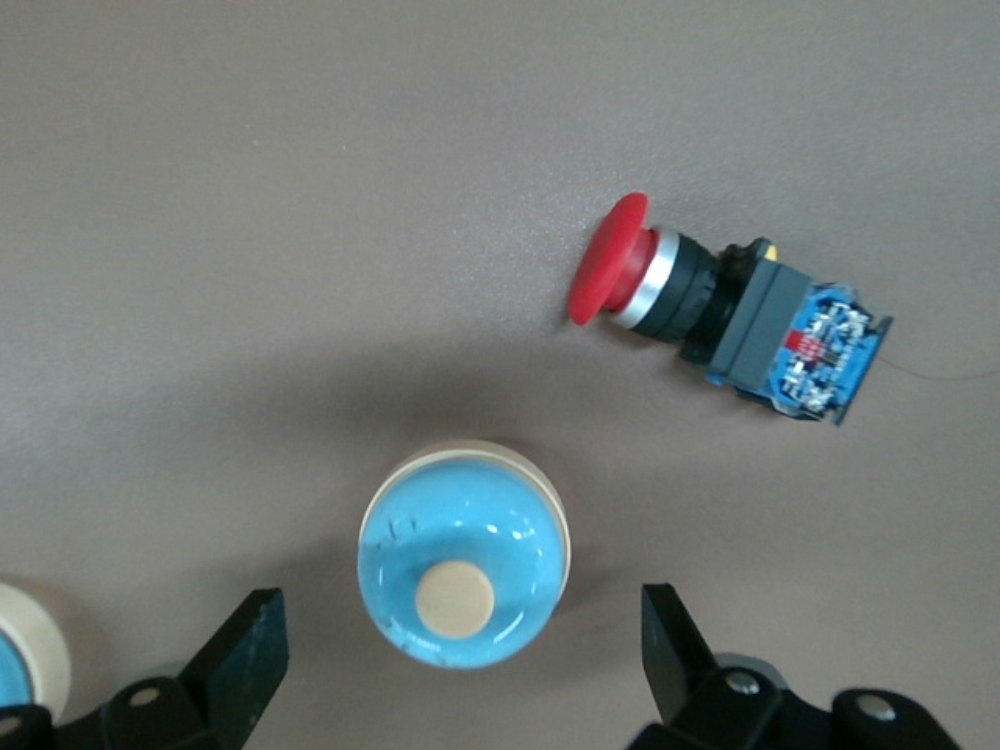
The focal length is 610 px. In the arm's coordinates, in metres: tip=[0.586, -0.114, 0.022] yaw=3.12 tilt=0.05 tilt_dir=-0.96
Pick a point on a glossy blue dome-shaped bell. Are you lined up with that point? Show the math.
Glossy blue dome-shaped bell: pixel (466, 572)
Spot straight below the gripper: (463, 597)
Gap right in the image: about 0.002 m
Gap up in the image: about 0.011 m
Image right, in the arm's axes = (cos(yaw), sin(yaw)) = (cos(3.12), sin(3.12)) = (-1.000, 0.022)
Image up, in the arm's axes = (-sin(yaw), cos(yaw)) = (-0.022, -1.000)
Move = gap right * image right + gap up * image up = 0.002 * (-1.000, 0.022) + 0.011 * (-0.022, -1.000) = (-0.002, -0.011) m
Goal = tip + move = (0.586, -0.114) + (-0.002, -0.011) = (0.584, -0.125) m
Distance to move = sqrt((-0.002)^2 + (-0.011)^2) = 0.011 m
Lined up (within 0.02 m)? 0.011 < 0.02, so yes
